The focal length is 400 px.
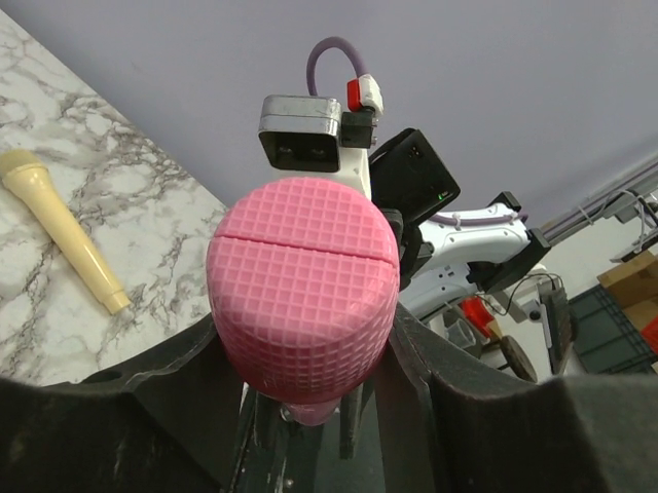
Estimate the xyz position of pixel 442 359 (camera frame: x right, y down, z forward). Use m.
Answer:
(0.023, 0.022, 0.083)

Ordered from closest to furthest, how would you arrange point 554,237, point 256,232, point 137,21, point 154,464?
point 154,464 → point 256,232 → point 137,21 → point 554,237

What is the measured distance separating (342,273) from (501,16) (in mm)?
722

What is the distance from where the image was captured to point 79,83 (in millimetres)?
703

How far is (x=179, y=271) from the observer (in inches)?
24.71

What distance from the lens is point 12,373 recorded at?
1.275ft

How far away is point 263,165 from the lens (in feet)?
2.668

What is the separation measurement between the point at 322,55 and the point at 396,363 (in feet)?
2.300

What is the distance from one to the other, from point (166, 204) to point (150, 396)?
0.688m

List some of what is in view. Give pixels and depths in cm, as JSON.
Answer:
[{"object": "loose mic", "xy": [62, 241], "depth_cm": 48.1}]

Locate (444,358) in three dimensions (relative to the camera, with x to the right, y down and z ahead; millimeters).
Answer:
(24, 22, 84)

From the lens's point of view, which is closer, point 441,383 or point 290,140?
point 441,383

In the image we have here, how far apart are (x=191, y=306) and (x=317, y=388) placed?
0.556m

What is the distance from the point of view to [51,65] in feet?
2.228

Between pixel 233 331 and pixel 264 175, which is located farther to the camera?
pixel 264 175

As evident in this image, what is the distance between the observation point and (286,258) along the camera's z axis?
3.32 inches

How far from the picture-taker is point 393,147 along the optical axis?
309 mm

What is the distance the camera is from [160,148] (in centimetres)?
80.6
